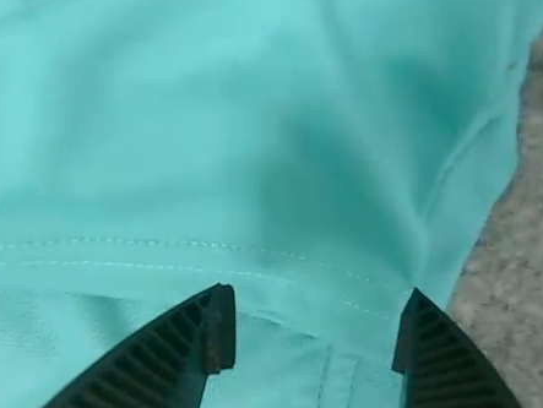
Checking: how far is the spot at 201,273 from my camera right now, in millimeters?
137
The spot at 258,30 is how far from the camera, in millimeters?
119
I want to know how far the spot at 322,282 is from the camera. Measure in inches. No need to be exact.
5
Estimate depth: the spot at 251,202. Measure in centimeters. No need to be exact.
13
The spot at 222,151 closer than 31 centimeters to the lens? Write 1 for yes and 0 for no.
1
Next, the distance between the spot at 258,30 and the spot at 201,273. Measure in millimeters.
59
